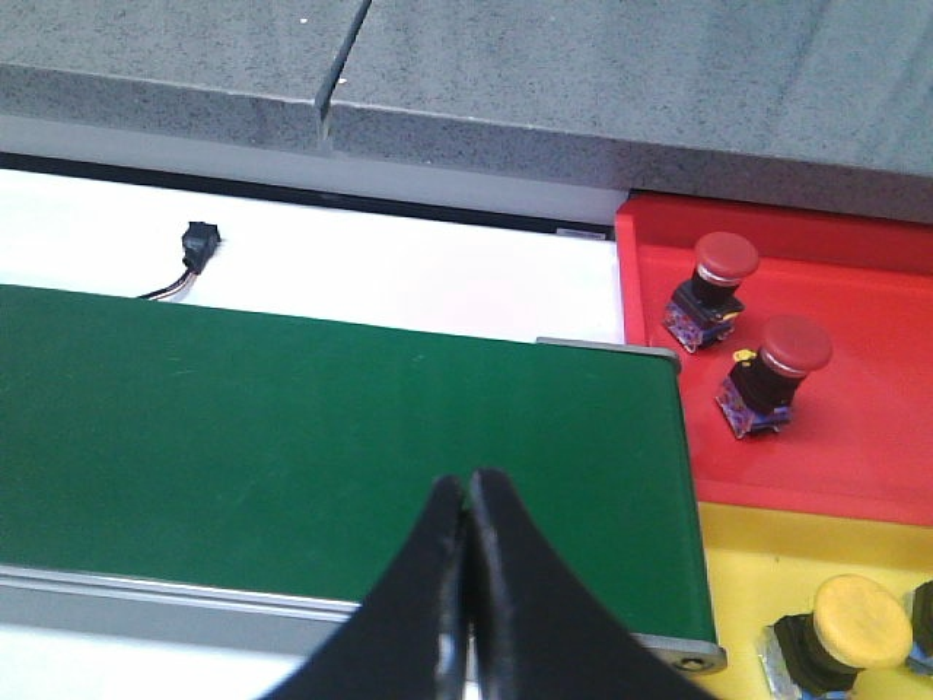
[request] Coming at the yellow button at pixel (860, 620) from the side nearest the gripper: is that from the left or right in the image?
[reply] left
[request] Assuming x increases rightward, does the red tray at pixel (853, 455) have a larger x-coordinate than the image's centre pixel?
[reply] yes
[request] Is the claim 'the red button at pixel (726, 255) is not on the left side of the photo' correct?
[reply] yes
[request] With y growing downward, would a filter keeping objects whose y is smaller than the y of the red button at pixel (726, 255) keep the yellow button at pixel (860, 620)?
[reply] no
